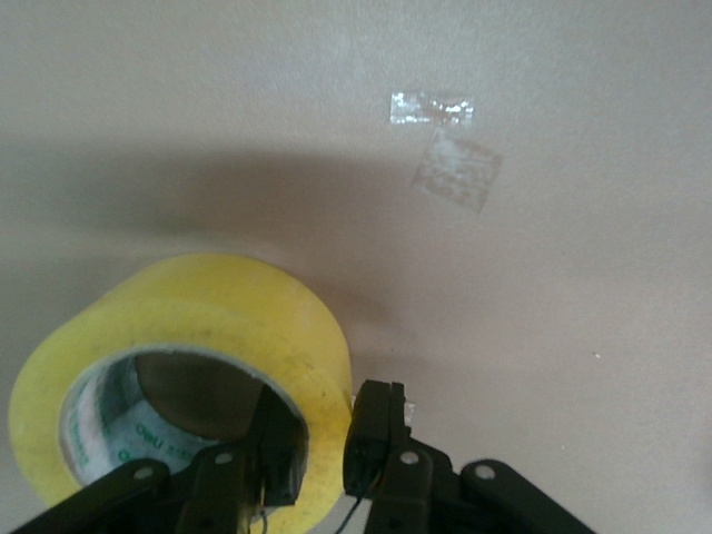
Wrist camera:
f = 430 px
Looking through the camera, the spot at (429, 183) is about 0.166 m away.
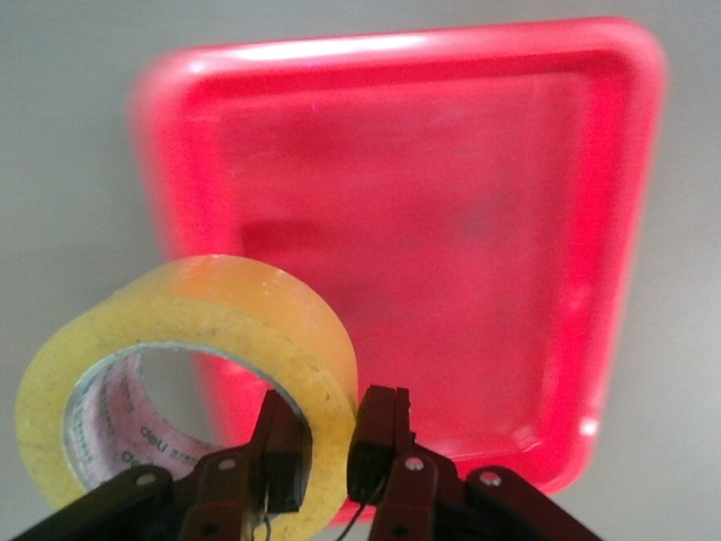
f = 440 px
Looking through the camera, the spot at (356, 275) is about 0.276 m away.
